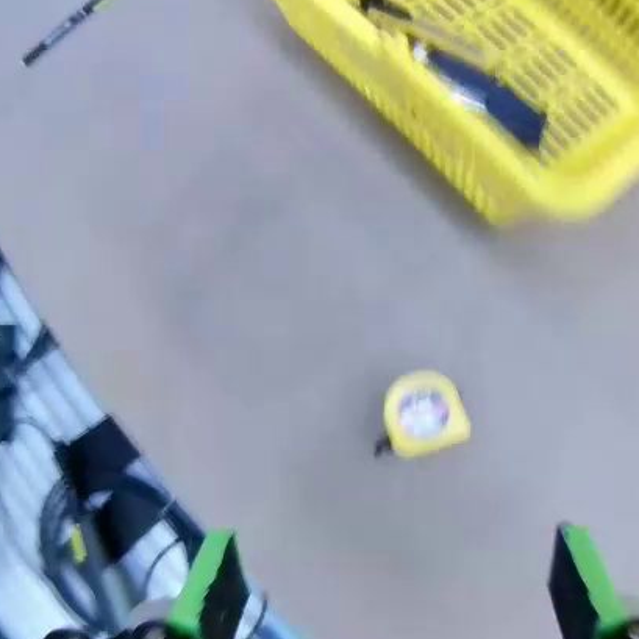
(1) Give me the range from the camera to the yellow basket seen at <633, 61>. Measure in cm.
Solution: Maybe 40.8 cm.
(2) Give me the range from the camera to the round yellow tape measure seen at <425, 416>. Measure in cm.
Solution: Maybe 42.2 cm.
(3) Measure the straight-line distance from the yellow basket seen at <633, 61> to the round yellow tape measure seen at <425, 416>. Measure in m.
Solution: Roughly 0.351 m.
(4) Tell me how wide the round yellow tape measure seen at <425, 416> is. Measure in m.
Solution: 0.062 m, roughly.
